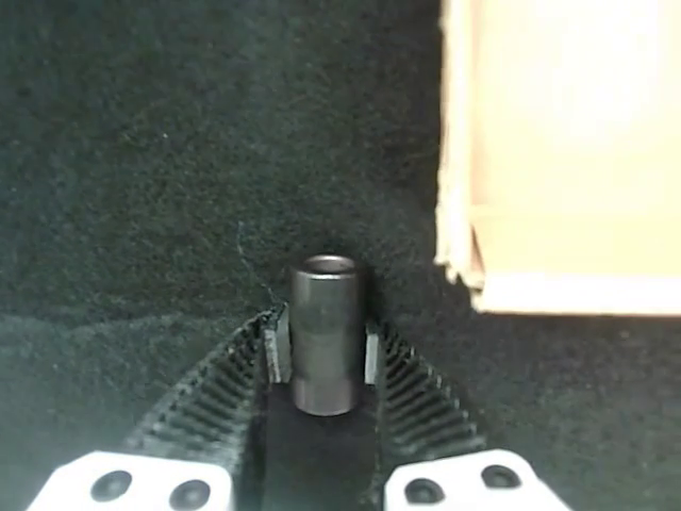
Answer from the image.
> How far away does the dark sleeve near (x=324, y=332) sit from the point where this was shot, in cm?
The camera is 11.8 centimetres from the dark sleeve near (x=324, y=332).
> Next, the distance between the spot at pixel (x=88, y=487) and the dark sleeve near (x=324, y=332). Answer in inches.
Around 2.3 inches.
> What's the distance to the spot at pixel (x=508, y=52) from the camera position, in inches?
Approximately 4.4 inches.
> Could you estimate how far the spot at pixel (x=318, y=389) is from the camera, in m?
The depth is 0.123 metres.
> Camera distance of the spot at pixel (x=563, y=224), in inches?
Roughly 4.7 inches.
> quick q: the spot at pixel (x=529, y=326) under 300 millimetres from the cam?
Yes
